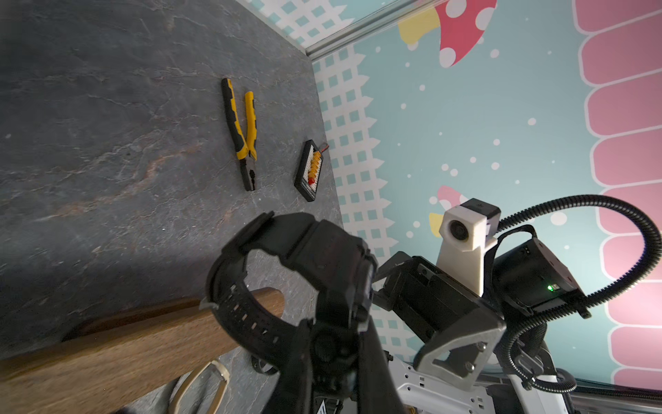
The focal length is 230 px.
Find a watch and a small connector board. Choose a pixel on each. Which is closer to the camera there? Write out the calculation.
Watch: at (304, 258), depth ≈ 9.2 cm
Small connector board: at (310, 169), depth ≈ 57.6 cm
Depths: 9.2 < 57.6
Answer: watch
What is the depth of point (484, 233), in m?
0.219
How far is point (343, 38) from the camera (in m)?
0.693
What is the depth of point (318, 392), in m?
0.065
